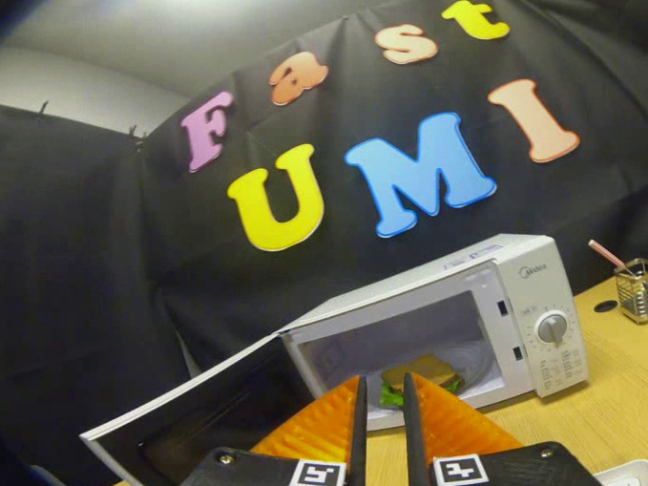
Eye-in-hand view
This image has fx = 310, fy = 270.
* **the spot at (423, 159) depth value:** 78 cm
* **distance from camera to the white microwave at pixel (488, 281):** 30 cm
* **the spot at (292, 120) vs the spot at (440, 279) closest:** the spot at (440, 279)
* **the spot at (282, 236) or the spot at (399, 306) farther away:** the spot at (282, 236)
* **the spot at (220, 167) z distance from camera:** 102 cm
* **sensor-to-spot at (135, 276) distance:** 98 cm
